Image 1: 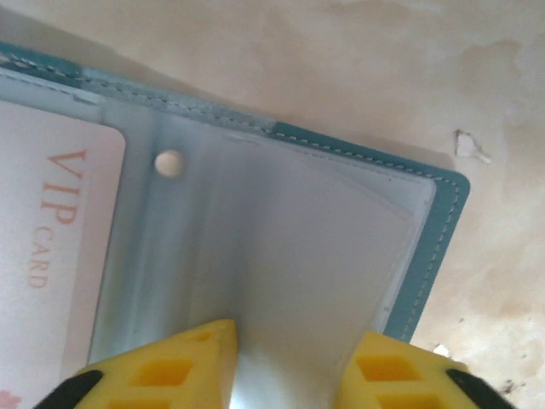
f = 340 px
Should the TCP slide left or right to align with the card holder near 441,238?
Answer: Looks like right.
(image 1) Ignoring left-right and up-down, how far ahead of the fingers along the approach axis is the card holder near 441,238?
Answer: About 1.8 cm along the axis.
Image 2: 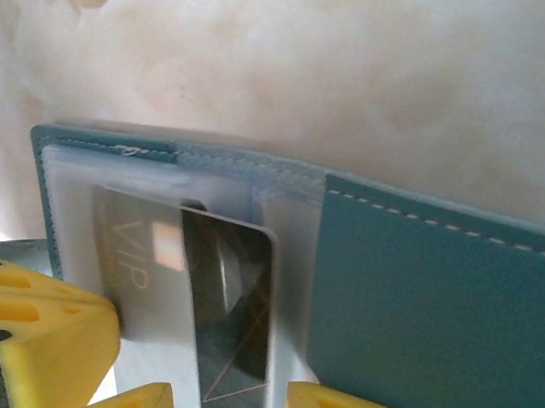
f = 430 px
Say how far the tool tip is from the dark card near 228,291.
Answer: Around 2.4 cm to the dark card near 228,291.
